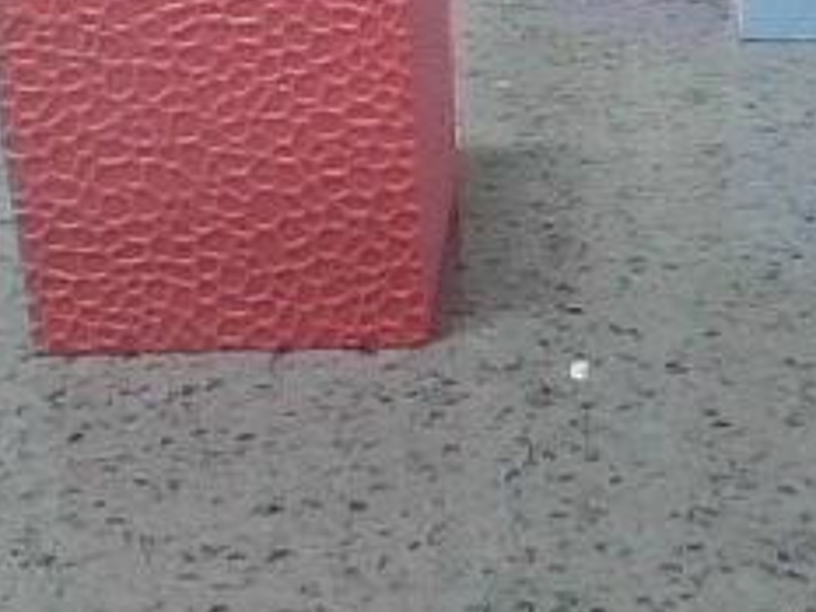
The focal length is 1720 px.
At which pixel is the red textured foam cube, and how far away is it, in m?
(218, 99), 0.249 m
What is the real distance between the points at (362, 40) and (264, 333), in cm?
5.0
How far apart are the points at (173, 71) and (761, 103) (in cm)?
17.9
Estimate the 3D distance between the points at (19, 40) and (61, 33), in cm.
0.6
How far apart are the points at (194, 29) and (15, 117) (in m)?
0.030
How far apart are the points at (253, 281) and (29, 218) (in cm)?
3.4
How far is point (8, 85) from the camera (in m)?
0.247
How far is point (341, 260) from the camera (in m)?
0.260
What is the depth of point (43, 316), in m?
0.261
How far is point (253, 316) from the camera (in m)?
0.262
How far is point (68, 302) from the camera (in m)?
0.261
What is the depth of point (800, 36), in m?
0.391
